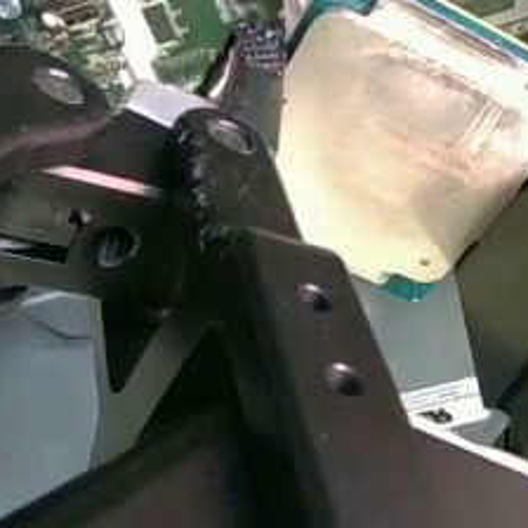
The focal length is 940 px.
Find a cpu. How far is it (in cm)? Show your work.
Position in the image: (406, 149)
Edge pixels: (284, 71), (510, 197)
Size in pixels = √((510 - 284)² + (197 - 71)²) = 259 px
Real size ≈ 4.1 cm
Distance = focal length × real size / size in pixels = 940 × 4.1 / 259 = 14.9 cm
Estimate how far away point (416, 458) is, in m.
0.074
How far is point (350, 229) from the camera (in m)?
0.153
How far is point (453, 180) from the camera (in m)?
0.147
